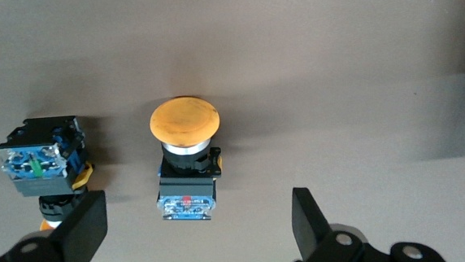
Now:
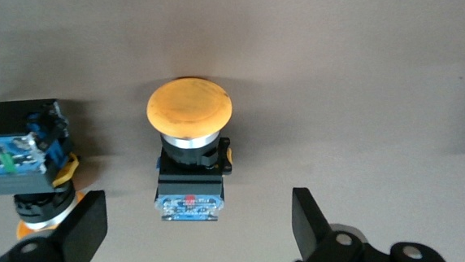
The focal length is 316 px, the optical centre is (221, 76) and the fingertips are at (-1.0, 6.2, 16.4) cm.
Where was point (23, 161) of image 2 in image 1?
[49, 167]
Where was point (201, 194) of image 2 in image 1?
[196, 195]
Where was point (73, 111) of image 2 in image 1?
[89, 126]
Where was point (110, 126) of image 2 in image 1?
[119, 138]
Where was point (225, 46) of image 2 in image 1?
[214, 71]
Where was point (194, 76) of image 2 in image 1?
[190, 96]
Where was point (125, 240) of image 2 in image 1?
[132, 242]
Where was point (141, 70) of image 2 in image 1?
[146, 91]
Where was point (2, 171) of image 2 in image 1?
[31, 175]
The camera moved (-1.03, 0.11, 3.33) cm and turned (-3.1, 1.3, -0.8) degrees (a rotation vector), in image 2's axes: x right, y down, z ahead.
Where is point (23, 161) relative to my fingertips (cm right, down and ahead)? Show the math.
In image 1: (49, 167)
Lens distortion: small
Corrected for the turn = (49, 167) rotated by (3.1, -1.3, 0.8) degrees = (41, 147)
Parallax in x = 41 - 23 = 18 px
Pixels from centre = 41 - 221 = -180 px
Depth = (focal length * move right - pixels from centre * move ahead) / parallax = (316 * (-1.03) - (-180) * 3.33) / 18 = (-325.48 - (-599.4)) / 18 = 273.92 / 18 = 15.2 cm
Right of the camera = (x - centre x) * depth / focal length = (23 - 221) * 15.2 / 316 = -9.5 cm
Down from the camera = (y - centre y) * depth / focal length = (161 - 76) * 15.2 / 316 = 4.1 cm
Offset = (right, down, depth) - fingertips = (-9.5, 4.1, 15.2) - (-1.0, 6.2, 16.4) = (-8.5, -2.1, -1.2) cm
Between the fingers? no
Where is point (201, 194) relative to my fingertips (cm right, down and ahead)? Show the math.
In image 1: (196, 195)
Lens distortion: small
Corrected for the turn = (196, 195) rotated by (3.1, -1.3, 0.8) degrees = (188, 176)
Parallax in y = 176 - 194 = -18 px
Pixels from centre = 176 - 76 = 100 px
Depth = (focal length * move down - pixels from centre * move ahead) / parallax = (316 * 0.11 - 100 * 3.33) / (-18) = (34.76 - 333) / (-18) = -298.24 / (-18) = 16.6 cm
Right of the camera = (x - centre x) * depth / focal length = (201 - 221) * 16.6 / 316 = -1.1 cm
Down from the camera = (y - centre y) * depth / focal length = (194 - 76) * 16.6 / 316 = 6.2 cm
Offset = (right, down, depth) - fingertips = (-1.1, 6.2, 16.6) - (-1.0, 6.2, 16.4) = (-0.1, 0.0, 0.2) cm
Between the fingers? yes
